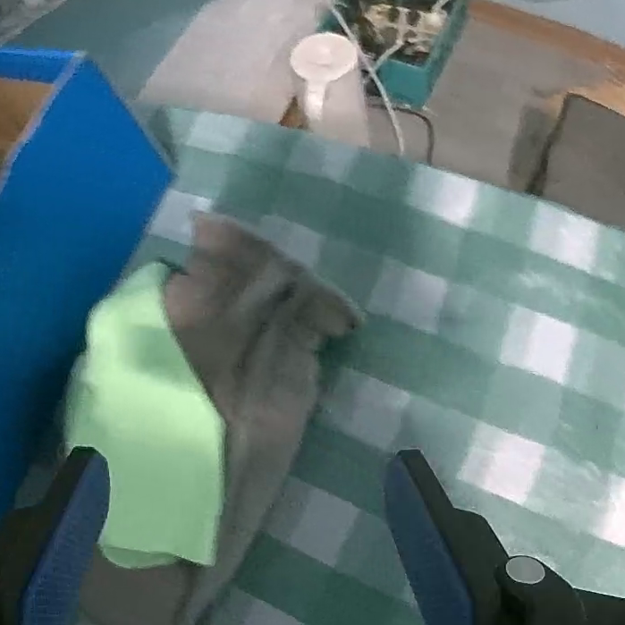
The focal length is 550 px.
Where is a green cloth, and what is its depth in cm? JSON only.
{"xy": [147, 432], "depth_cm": 22.4}
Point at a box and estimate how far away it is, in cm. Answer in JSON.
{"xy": [35, 298], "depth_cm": 24.4}
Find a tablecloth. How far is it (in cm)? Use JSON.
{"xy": [580, 369], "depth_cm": 22.2}
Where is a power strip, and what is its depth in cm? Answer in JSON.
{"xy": [423, 24], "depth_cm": 102.9}
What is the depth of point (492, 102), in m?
1.034
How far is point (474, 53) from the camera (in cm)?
107.8
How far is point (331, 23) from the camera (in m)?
1.062
